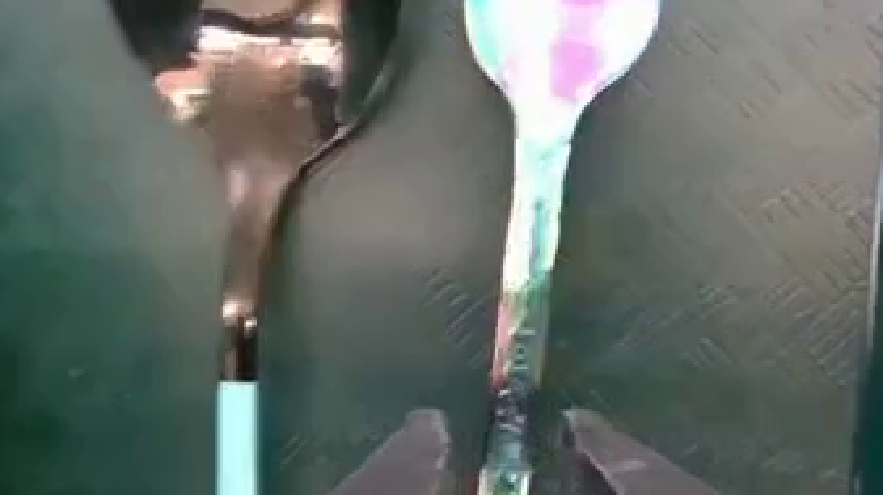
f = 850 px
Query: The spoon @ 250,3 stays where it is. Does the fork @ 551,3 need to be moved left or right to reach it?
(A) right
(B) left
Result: B
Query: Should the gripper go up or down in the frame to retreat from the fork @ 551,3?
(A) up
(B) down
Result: B
